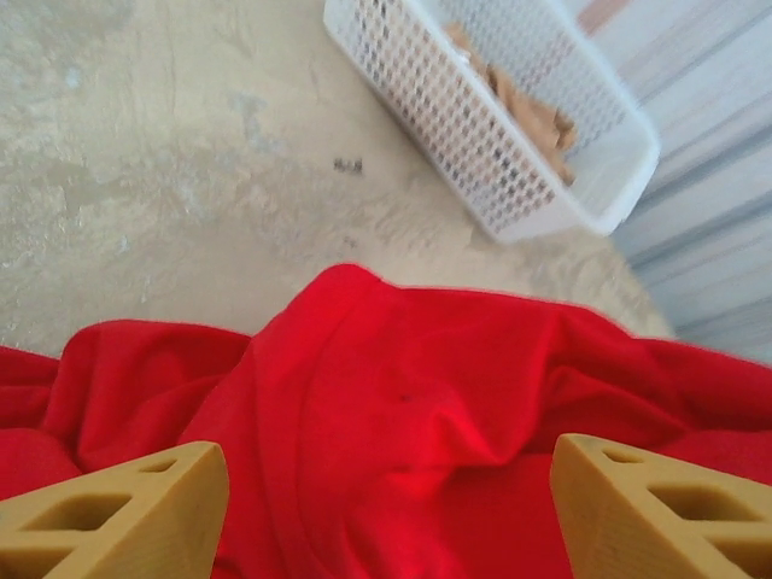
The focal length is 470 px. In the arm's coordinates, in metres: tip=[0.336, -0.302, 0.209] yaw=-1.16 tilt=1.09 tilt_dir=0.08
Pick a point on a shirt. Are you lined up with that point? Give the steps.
Shirt: at (409, 410)
Going straight down, the gripper lands at: (180, 517)
Gap right in the picture ≈ 0.031 m
Gap up in the picture ≈ 0.023 m
Picture right, in the arm's axes = (cos(yaw), sin(yaw)) = (cos(-1.16), sin(-1.16)) = (0.399, -0.917)
Picture up, in the arm's axes = (-sin(yaw), cos(yaw)) = (0.917, 0.399)
Move = gap right × picture right + gap up × picture up = 0.031 × (0.399, -0.917) + 0.023 × (0.917, 0.399) = (0.033, -0.019) m
Target = tip + move = (0.336, -0.302) + (0.033, -0.019) = (0.369, -0.321) m
Length of the move = √(0.033² + (-0.019)²) = 0.038 m
Lined up (within 0.02 m)? 0.038 ≥ 0.02, so no
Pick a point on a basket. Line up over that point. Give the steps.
Basket: at (508, 157)
Going straight down, the gripper lands at: (180, 517)
Gap right in the picture ≈ 0.174 m
Gap up in the picture ≈ 0.262 m
Picture right, in the arm's axes = (cos(yaw), sin(yaw)) = (cos(-1.16), sin(-1.16)) = (0.399, -0.917)
Picture up, in the arm's axes = (-sin(yaw), cos(yaw)) = (0.917, 0.399)
Move = gap right × picture right + gap up × picture up = 0.174 × (0.399, -0.917) + 0.262 × (0.917, 0.399) = (0.310, -0.055) m
Target = tip + move = (0.336, -0.302) + (0.310, -0.055) = (0.646, -0.357) m
Length of the move = √(0.310² + (-0.055)²) = 0.315 m
Lined up before the move (within 0.02 m)? 0.315 ≥ 0.02, so no
